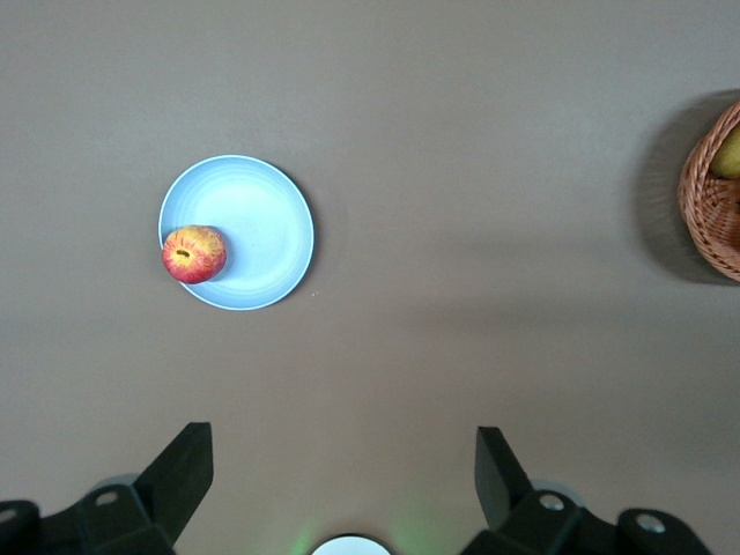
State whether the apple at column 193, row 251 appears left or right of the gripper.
left
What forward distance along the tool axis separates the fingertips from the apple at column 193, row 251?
around 15.0 inches
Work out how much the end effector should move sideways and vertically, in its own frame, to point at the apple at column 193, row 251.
8.2 inches to the left, 2.6 inches up
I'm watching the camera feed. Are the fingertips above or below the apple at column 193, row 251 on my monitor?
below
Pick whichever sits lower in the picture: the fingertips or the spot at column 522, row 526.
the spot at column 522, row 526
